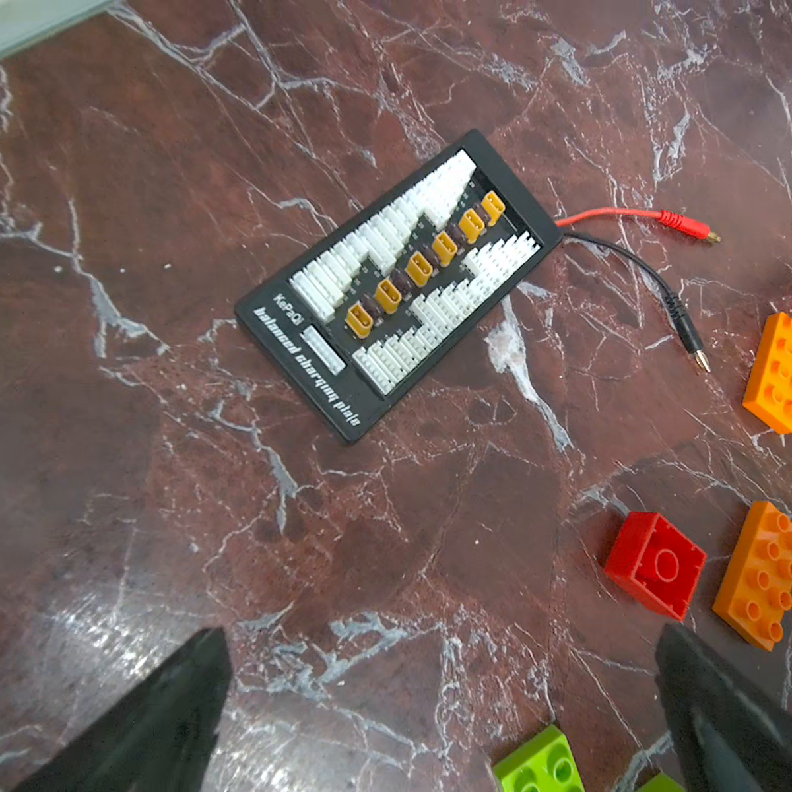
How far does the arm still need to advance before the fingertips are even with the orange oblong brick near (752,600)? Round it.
9 centimetres.
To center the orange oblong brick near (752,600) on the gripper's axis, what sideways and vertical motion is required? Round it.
Aligning the claw with the orange oblong brick near (752,600) in the gripper's frame takes 15 centimetres to the right and 10 centimetres down.
